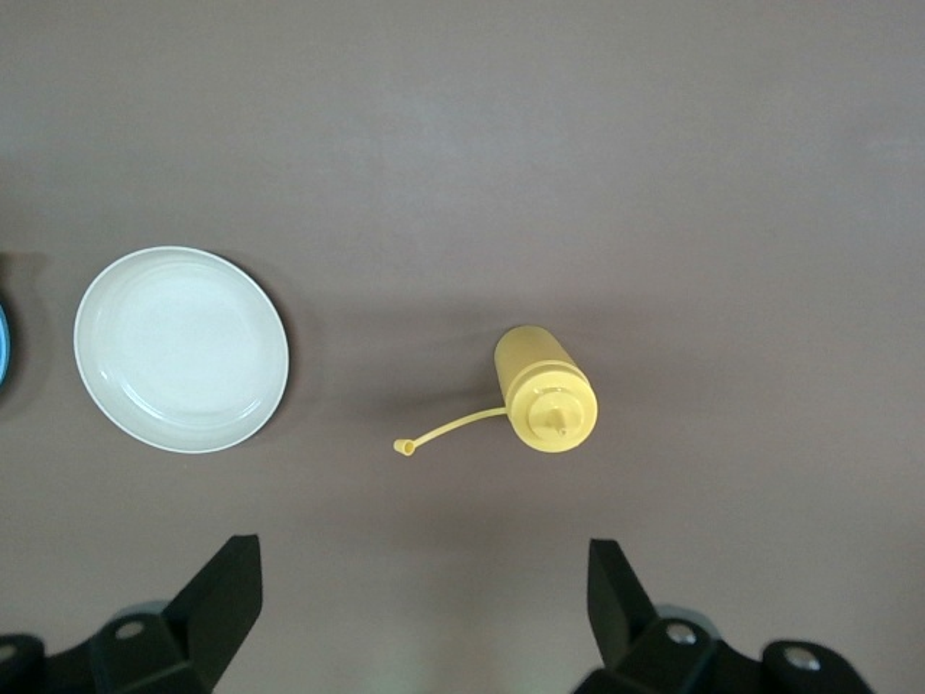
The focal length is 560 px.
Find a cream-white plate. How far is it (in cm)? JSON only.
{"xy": [181, 350], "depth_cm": 53.9}
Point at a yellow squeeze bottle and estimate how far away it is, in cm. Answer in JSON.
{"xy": [551, 404], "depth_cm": 38.4}
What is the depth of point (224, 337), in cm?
53.7
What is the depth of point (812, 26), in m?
0.487
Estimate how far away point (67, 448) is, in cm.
56.4
